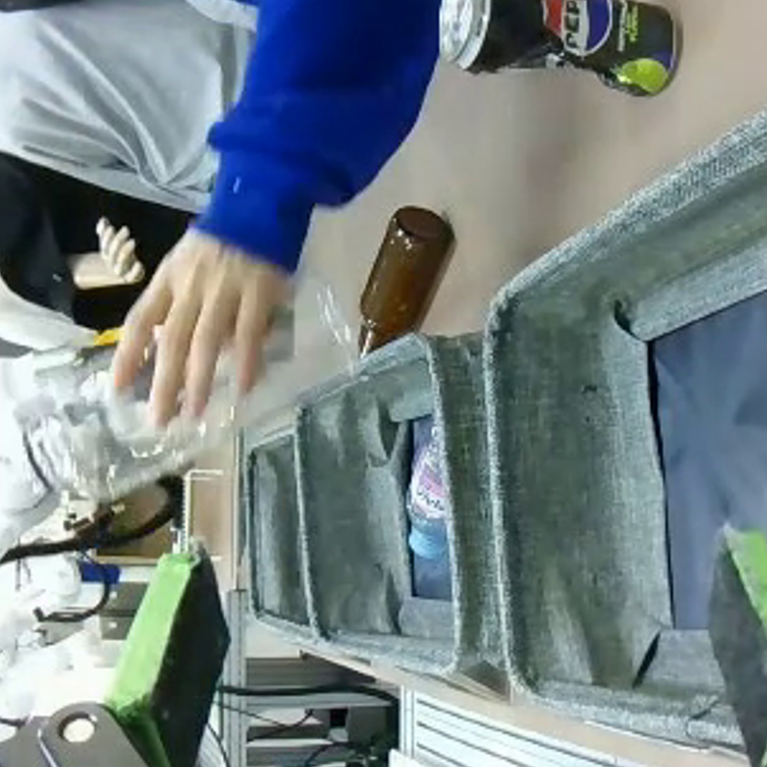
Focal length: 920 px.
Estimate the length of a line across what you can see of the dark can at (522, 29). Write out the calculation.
Physical size: about 13.9 cm
Edges: (439, 13), (676, 60)
Size in pixels = sqrt((676 - 439)^2 + (60 - 13)^2) = 242 px
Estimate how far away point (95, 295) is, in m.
1.323
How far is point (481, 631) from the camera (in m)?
0.533
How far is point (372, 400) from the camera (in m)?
0.807
